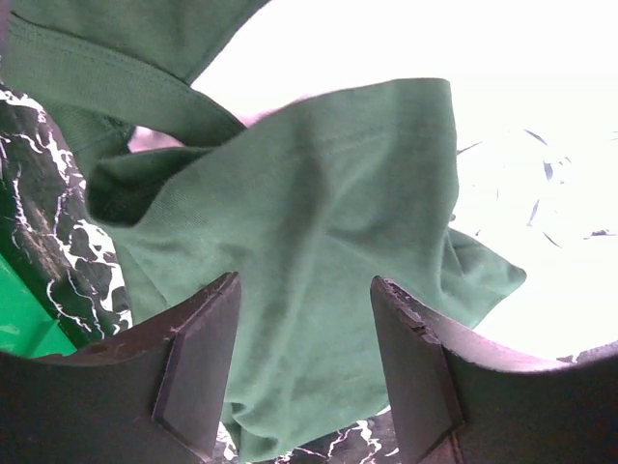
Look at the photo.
Between the spot at pixel [220, 134] and the spot at pixel [460, 391], the one that lies farther from the camera is the spot at pixel [220, 134].
Between the spot at pixel [386, 331] and the spot at pixel [1, 262], the one that lies farther from the camera is the spot at pixel [1, 262].
Between the spot at pixel [461, 122] and the spot at pixel [203, 360], the one that lies farther from the camera is the spot at pixel [461, 122].
The z-distance from the camera to the spot at pixel [432, 370] is 7.9 cm.
A straight line from the spot at pixel [461, 122] to the spot at pixel [386, 331] would be 11.3 cm long.
The vector from the spot at pixel [460, 391] to the spot at pixel [1, 262] has a length of 21.4 cm.
The 3D distance between the spot at pixel [203, 360] and the spot at pixel [432, 370] comes to 5.7 cm.
